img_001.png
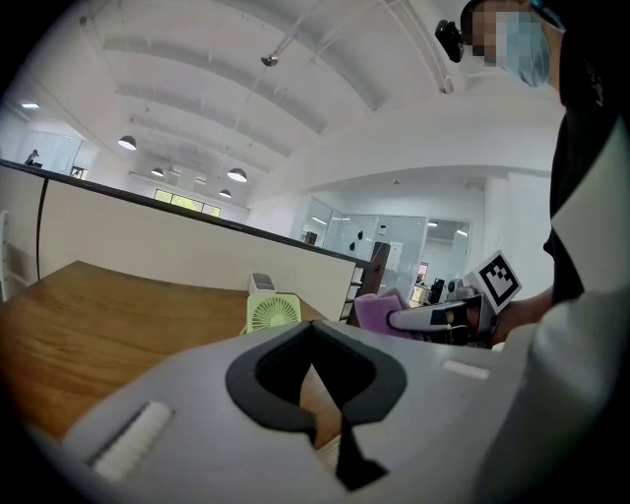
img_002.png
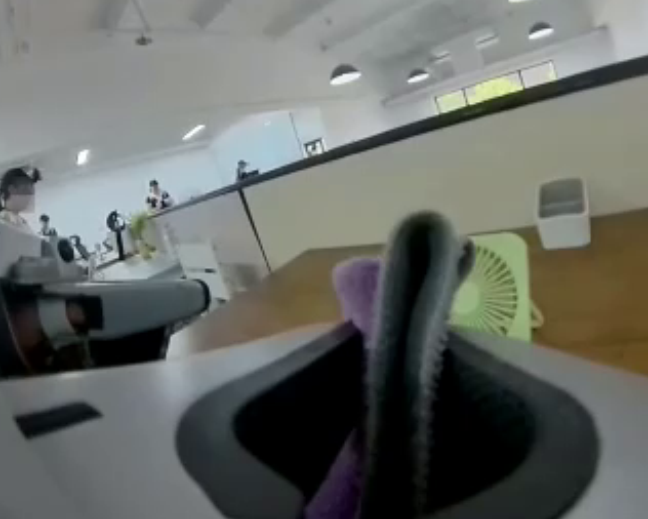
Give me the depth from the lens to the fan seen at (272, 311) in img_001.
0.31 metres

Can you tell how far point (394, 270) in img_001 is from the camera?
3.24 metres

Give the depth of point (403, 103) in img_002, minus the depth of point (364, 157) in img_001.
3.20 metres

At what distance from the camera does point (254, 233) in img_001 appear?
0.62 metres

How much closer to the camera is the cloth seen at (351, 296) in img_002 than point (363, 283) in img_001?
1.38 metres

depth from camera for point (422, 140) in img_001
1.34 metres

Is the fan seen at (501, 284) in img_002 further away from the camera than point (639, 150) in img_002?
No

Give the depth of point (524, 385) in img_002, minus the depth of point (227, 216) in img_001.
-5.08 metres

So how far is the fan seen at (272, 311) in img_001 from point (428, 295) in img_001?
4.58 metres

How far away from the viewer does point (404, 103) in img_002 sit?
5.22 metres

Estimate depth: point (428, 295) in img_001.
3.34 metres

